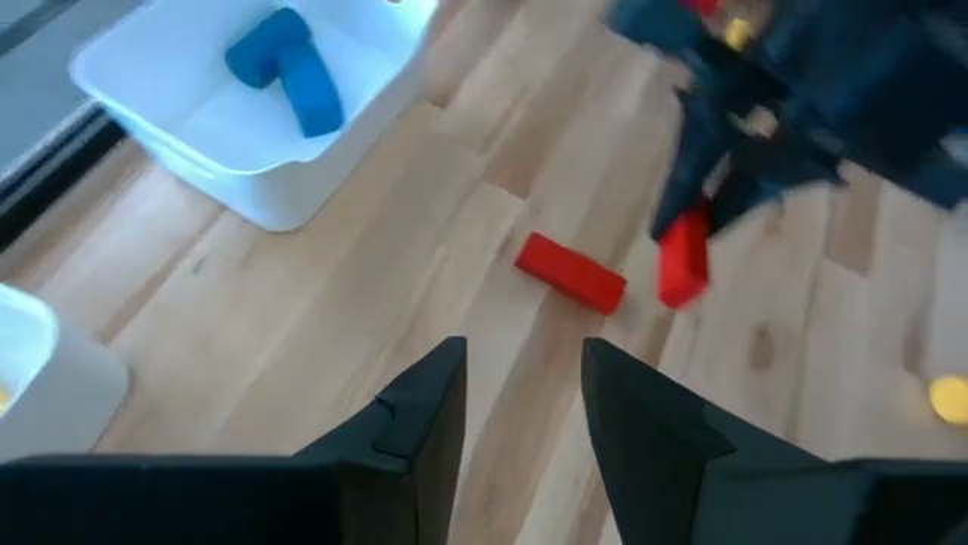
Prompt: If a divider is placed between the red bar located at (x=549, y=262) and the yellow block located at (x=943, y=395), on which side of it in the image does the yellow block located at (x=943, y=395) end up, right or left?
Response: right

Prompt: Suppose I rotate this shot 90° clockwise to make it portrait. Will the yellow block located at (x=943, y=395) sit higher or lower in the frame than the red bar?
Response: lower

